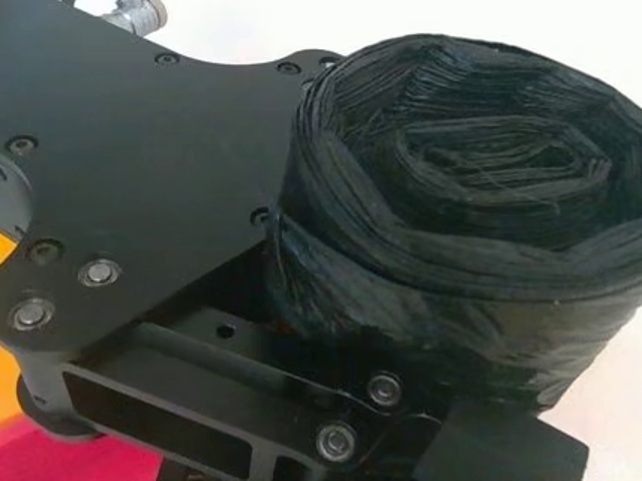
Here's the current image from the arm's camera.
Between point (534, 62) and the roll at (486, 253), the one that lies farther from the camera is point (534, 62).
From the viewpoint of this photo, point (527, 268) is 7.8 cm away.
From where the picture was taken, point (27, 477) is about 33.8 cm away.
From where the picture was taken, point (494, 288) is about 7.8 cm away.
The camera sees point (446, 246) at a depth of 8.1 cm.
Measured from the camera, point (540, 474) is 8.1 cm away.
